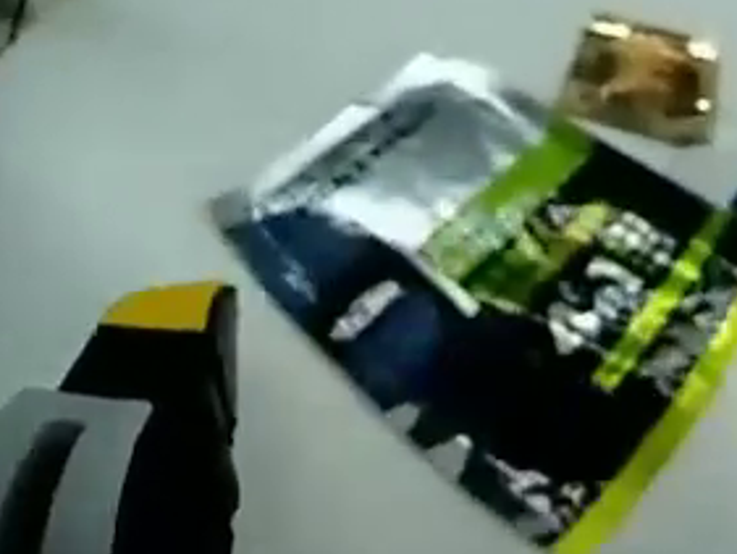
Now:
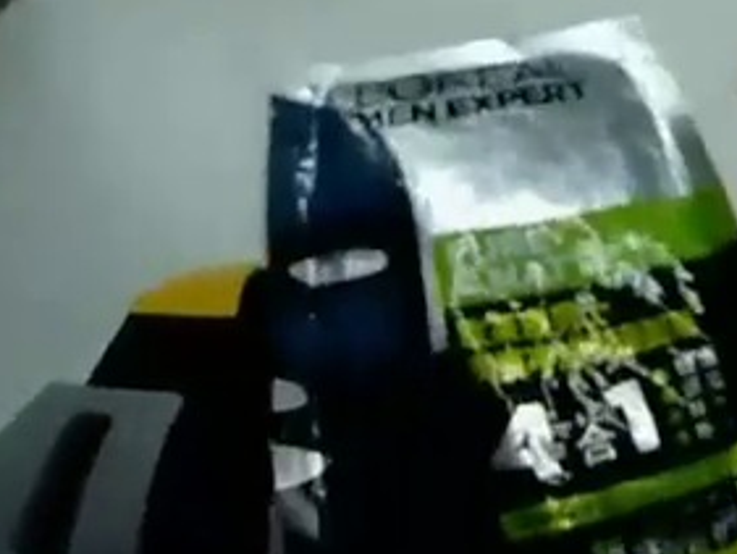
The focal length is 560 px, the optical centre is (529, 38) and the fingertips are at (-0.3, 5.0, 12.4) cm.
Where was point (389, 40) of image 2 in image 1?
[274, 118]
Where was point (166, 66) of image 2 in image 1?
[89, 172]
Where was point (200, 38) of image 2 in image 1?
[112, 143]
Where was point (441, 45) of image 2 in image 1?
[321, 124]
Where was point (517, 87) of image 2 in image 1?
[394, 131]
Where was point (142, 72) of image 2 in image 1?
[70, 180]
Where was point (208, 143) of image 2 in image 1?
[140, 229]
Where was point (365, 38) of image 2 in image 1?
[254, 118]
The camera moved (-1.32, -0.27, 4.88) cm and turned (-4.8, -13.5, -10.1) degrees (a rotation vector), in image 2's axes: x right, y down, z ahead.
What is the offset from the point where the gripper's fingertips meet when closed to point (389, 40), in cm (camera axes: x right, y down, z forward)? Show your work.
In image 1: (274, 118)
Lens distortion: too large to triangulate
Estimated depth ≈ 17.8 cm
Right of the camera ≈ -4.6 cm
Down from the camera ≈ 0.1 cm
Offset = (right, down, depth) - fingertips = (-4.6, 0.1, 17.8) - (-0.3, 5.0, 12.4) = (-4.3, -4.9, 5.4) cm
Between the fingers? no
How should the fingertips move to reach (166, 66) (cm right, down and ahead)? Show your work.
In image 1: (89, 172)
Lens distortion: too large to triangulate
Estimated depth ≈ 16.7 cm
Right of the camera ≈ -12.8 cm
Down from the camera ≈ 1.0 cm
Offset = (right, down, depth) - fingertips = (-12.8, 1.0, 16.7) - (-0.3, 5.0, 12.4) = (-12.5, -4.0, 4.3) cm
Between the fingers? no
